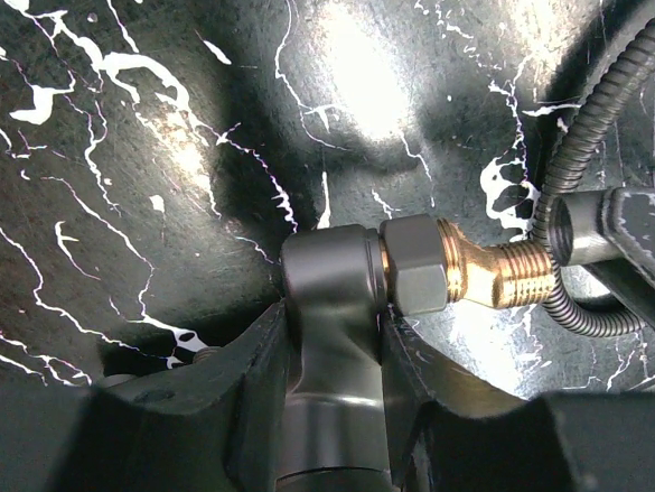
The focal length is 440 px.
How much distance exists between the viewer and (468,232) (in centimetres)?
19.7

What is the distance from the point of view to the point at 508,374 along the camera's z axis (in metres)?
0.249

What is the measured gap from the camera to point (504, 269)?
0.405 ft

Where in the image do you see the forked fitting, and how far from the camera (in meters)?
(333, 265), 0.122 meters

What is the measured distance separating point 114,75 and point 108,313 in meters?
0.098

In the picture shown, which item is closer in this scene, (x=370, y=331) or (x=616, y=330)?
(x=370, y=331)

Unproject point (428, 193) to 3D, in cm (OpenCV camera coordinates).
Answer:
(4.3, -2.2, 18.5)

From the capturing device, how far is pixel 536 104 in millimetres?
173

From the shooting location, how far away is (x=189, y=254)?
18.1 centimetres

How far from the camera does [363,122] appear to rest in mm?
166

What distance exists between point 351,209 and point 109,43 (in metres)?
0.102

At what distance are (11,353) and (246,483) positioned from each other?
16.4 cm

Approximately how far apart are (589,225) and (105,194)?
162 millimetres

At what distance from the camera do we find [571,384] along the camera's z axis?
0.263 meters

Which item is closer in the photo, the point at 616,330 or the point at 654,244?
the point at 654,244

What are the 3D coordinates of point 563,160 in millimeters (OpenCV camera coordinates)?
(94, -34, 172)

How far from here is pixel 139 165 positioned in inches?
6.33

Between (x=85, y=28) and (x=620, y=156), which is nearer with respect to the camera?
(x=85, y=28)
